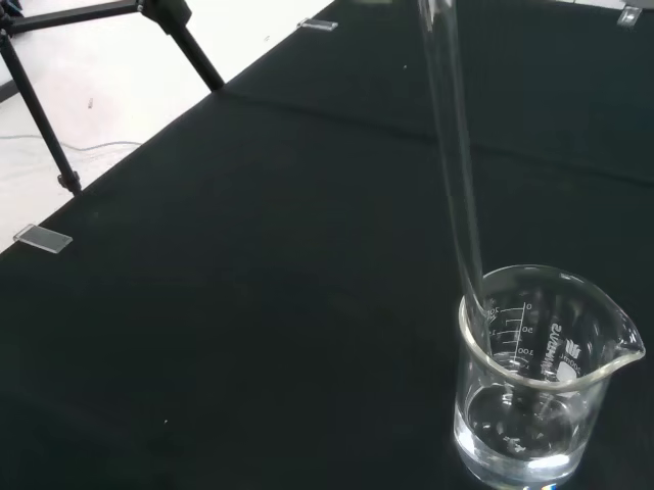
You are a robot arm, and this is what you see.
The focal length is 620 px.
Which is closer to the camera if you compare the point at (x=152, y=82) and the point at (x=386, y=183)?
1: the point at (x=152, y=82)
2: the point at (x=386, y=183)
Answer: 2: the point at (x=386, y=183)
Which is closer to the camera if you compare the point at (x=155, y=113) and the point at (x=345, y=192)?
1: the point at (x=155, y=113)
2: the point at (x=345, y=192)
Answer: 2: the point at (x=345, y=192)
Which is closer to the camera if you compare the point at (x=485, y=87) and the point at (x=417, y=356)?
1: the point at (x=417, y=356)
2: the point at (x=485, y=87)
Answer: 1: the point at (x=417, y=356)
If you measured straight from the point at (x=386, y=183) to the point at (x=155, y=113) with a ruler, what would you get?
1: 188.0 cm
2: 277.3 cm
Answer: 1: 188.0 cm
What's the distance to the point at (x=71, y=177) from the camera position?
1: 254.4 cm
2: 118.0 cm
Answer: 2: 118.0 cm
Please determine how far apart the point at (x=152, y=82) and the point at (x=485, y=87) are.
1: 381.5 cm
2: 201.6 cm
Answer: 2: 201.6 cm
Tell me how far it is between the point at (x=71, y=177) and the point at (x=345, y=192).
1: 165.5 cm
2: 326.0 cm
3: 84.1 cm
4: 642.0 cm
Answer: 3: 84.1 cm
